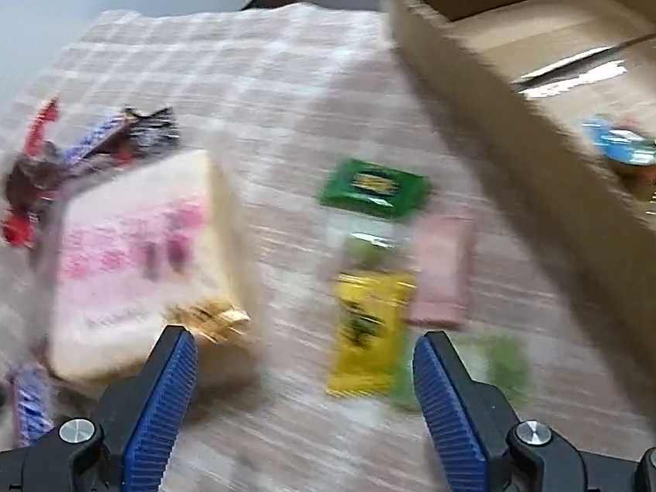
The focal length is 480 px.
* **more distant: the cardboard box at (x=623, y=25) or the yellow candy packet at (x=373, y=299):** The cardboard box
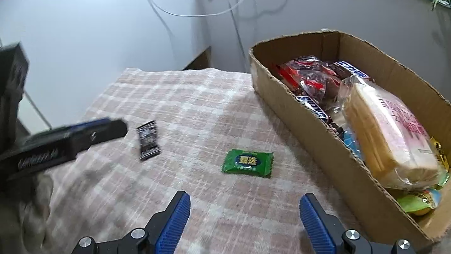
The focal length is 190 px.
* **more distant: the bread loaf at (x=400, y=158) or the small green candy packet at (x=239, y=161):** The small green candy packet
